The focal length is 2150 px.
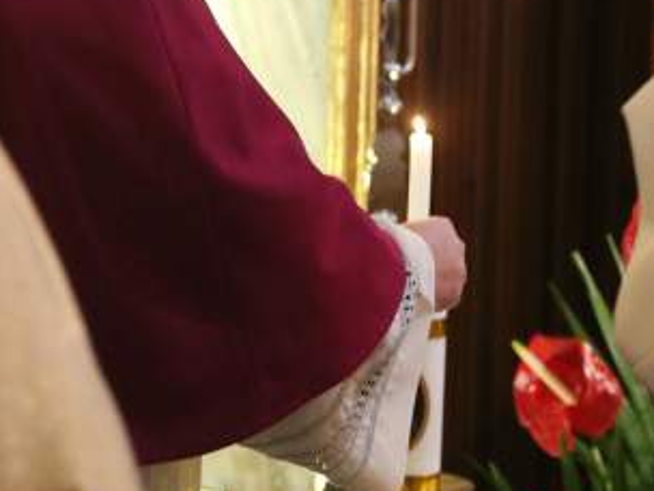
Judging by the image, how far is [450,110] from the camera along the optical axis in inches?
192

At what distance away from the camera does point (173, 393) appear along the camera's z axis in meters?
1.93

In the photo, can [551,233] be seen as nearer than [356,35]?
No

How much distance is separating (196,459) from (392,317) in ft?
1.07

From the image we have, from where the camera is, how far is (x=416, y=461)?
8.24 ft

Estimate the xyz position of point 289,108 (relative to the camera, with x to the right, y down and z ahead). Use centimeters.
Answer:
(-6, -22, 344)

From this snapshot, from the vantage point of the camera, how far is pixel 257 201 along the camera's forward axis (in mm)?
1947

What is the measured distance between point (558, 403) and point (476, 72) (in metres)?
1.91

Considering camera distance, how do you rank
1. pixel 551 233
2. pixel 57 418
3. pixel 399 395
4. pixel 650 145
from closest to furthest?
1. pixel 57 418
2. pixel 650 145
3. pixel 399 395
4. pixel 551 233

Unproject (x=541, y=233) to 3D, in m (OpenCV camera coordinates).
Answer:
(0.50, -0.03, 4.98)

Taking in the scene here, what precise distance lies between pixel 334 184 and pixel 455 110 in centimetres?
287

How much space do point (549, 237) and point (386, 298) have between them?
9.82ft

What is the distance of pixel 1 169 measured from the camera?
0.80 m

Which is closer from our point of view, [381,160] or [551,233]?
[381,160]

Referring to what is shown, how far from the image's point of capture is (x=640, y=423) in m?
3.27

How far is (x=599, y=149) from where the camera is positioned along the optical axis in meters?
4.97

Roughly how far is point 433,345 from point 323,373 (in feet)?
1.60

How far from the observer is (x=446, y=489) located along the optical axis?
2667mm

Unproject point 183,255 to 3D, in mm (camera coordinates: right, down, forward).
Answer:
(-127, 8, 1923)

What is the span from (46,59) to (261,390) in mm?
354

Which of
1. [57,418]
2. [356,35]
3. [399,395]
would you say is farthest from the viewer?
[356,35]

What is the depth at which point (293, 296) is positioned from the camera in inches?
77.4

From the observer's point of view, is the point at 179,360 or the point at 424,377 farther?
the point at 424,377
